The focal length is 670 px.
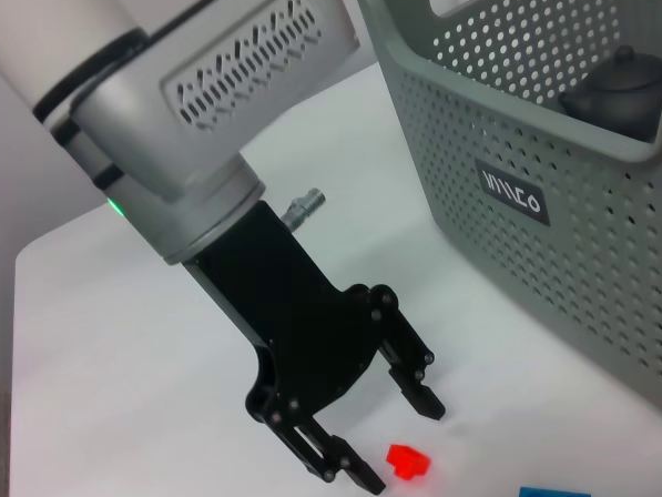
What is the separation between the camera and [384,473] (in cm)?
35.3

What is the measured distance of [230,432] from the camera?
41.6cm

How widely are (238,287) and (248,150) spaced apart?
47.3 centimetres

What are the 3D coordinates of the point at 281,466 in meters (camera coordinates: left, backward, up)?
(0.028, -0.381, -0.123)

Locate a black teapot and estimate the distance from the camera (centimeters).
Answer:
(627, 89), 46.8 centimeters

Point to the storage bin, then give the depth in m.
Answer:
(593, 251), 0.288 m

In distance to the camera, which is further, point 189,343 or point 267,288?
point 189,343

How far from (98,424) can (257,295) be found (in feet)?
0.828

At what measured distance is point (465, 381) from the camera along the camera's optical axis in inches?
14.94

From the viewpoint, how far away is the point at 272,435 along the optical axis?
0.401 metres

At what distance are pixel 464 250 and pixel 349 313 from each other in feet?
0.561

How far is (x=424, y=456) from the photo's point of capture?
1.148 ft

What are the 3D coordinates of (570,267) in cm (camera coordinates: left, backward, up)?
(-11.2, -31.4, -0.9)

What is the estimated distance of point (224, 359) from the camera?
0.470 m

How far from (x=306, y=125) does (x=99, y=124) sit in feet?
1.636

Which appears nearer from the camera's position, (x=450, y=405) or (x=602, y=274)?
(x=602, y=274)

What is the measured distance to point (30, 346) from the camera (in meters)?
0.577

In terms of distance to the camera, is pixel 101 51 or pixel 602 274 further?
pixel 602 274

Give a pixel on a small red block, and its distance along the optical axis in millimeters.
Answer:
(407, 462), 346 millimeters

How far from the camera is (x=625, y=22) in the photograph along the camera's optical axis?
0.518 m
